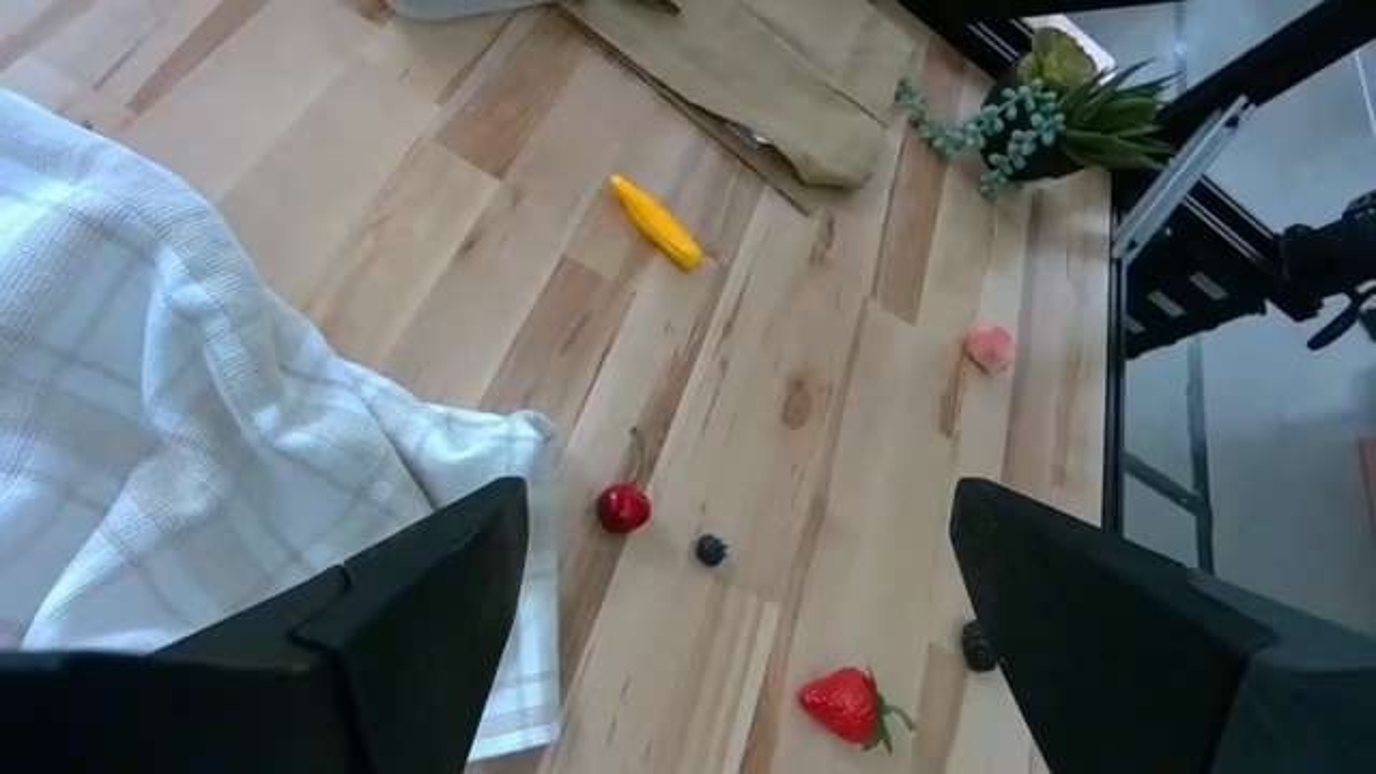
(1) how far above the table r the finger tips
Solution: 216 millimeters.
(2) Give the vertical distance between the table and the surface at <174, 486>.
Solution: 41 millimeters.
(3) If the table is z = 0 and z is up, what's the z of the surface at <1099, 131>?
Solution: 81 millimeters.
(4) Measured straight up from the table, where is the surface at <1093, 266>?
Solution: 0 millimeters.
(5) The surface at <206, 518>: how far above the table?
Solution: 39 millimeters.
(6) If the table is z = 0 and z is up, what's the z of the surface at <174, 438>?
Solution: 44 millimeters.
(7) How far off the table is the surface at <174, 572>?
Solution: 40 millimeters.
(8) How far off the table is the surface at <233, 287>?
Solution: 70 millimeters.
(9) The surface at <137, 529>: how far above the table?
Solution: 43 millimeters.
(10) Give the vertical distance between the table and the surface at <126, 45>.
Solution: 0 millimeters.
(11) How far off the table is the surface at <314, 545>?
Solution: 29 millimeters.
